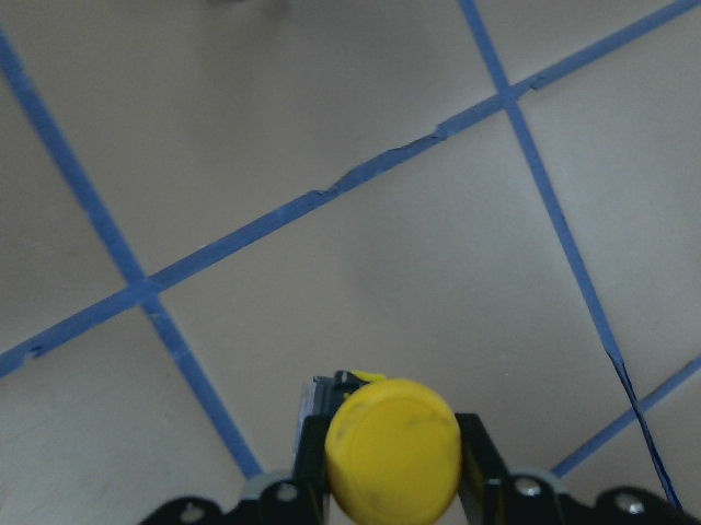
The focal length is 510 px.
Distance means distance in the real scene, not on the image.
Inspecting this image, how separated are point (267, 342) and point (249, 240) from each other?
58 mm

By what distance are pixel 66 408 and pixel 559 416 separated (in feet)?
0.971

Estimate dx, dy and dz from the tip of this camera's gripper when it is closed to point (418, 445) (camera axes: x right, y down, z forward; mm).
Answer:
(6, -8, -23)

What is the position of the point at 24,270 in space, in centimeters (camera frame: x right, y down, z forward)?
(-15.9, 0.4, 24.5)

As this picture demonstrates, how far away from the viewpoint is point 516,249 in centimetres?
32.1

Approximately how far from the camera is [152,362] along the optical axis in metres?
0.265

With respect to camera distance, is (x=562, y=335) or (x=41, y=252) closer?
(x=41, y=252)

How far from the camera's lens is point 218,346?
27.4 centimetres

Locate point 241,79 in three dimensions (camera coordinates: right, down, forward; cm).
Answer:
(-5.8, -9.6, 26.7)

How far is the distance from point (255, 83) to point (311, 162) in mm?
50

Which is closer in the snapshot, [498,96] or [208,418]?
[208,418]

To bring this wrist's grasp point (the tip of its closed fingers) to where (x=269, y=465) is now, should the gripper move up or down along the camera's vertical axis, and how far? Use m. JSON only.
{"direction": "down", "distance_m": 0.057}

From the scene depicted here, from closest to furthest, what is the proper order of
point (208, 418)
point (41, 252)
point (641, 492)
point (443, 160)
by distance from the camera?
point (641, 492), point (41, 252), point (208, 418), point (443, 160)

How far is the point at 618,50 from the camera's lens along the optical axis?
331 millimetres

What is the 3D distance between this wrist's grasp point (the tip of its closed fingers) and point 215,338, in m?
0.143

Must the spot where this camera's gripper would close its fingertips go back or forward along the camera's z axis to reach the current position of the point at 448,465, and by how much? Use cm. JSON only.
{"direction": "back", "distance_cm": 2.3}

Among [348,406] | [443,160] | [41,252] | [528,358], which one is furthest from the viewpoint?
[528,358]

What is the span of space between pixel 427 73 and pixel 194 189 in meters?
0.148

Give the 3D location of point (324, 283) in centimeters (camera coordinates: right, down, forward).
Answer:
(-1.6, 1.2, 28.8)

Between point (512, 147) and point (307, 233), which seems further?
point (512, 147)

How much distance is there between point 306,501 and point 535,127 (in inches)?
10.96

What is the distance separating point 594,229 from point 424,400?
24.8 centimetres

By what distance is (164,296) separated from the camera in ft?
0.867

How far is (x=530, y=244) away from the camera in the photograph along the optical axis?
324mm

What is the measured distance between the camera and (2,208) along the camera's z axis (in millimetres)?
241

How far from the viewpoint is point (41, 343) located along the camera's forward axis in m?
0.250

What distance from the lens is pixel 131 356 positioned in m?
0.262
